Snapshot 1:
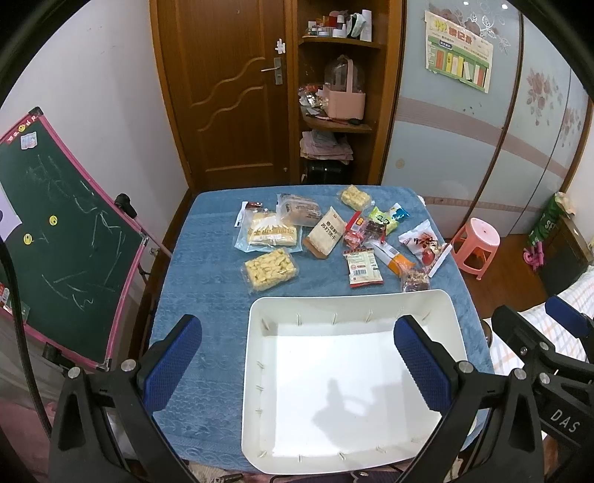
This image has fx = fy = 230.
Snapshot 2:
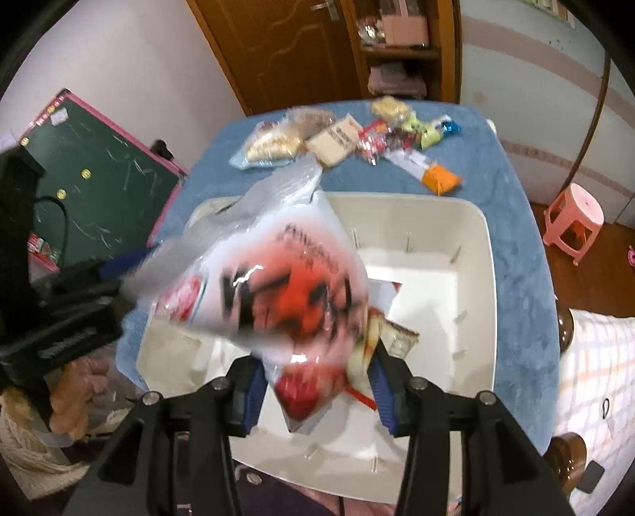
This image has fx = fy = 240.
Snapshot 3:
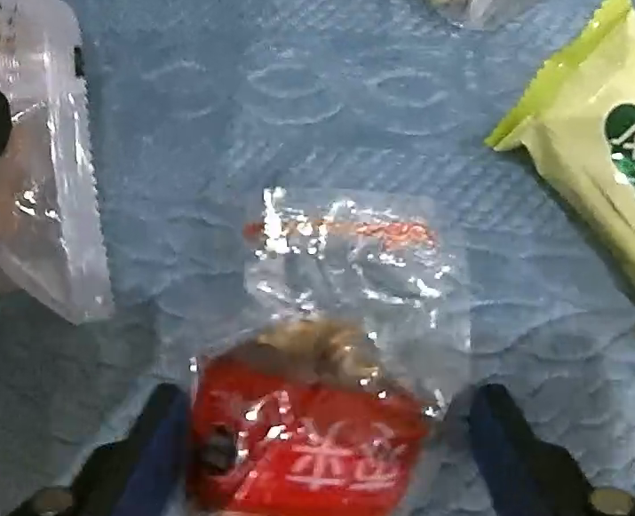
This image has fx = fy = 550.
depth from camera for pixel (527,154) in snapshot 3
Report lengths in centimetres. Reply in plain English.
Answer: The distance from the camera to pixel (527,154) in snapshot 3 is 11.8 centimeters.
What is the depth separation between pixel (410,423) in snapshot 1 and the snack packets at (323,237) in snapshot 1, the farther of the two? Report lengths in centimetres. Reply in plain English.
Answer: Depth-wise, the snack packets at (323,237) in snapshot 1 exceeds pixel (410,423) in snapshot 1 by 22.3 centimeters.
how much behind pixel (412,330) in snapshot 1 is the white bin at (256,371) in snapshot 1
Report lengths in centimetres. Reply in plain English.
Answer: The additional distance from the camera to the white bin at (256,371) in snapshot 1, beyond pixel (412,330) in snapshot 1, is 20.7 centimeters.
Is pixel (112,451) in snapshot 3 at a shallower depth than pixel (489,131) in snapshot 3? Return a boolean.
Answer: true
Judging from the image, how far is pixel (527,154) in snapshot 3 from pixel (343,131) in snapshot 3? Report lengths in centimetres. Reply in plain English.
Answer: Taking depth into account, pixel (527,154) in snapshot 3 and pixel (343,131) in snapshot 3 are 4.4 centimeters apart.
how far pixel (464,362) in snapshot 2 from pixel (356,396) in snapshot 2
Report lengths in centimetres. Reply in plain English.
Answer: The Euclidean distance from pixel (464,362) in snapshot 2 to pixel (356,396) in snapshot 2 measures 10.5 centimeters.
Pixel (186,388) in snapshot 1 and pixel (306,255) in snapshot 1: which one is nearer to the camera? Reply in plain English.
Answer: Weighing pixel (186,388) in snapshot 1 against pixel (306,255) in snapshot 1 for camera distance, the nearer is pixel (186,388) in snapshot 1.
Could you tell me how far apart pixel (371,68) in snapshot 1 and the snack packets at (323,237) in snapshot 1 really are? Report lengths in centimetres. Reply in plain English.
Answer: Pixel (371,68) in snapshot 1 and the snack packets at (323,237) in snapshot 1 are 84.1 centimeters apart.
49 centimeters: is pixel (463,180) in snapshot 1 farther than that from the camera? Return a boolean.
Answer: true
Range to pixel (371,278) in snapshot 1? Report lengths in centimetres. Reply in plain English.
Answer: The range from the camera to pixel (371,278) in snapshot 1 is 42.5 centimeters.
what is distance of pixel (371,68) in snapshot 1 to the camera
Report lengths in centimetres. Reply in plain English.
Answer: Seen from the camera, pixel (371,68) in snapshot 1 lies at a depth of 70.8 centimeters.
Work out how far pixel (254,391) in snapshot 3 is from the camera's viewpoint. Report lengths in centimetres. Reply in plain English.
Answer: Pixel (254,391) in snapshot 3 is at a depth of 9.7 centimeters.
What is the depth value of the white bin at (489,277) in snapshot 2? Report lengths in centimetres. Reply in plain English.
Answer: The distance from the camera to the white bin at (489,277) in snapshot 2 comes out to 15.4 centimeters.
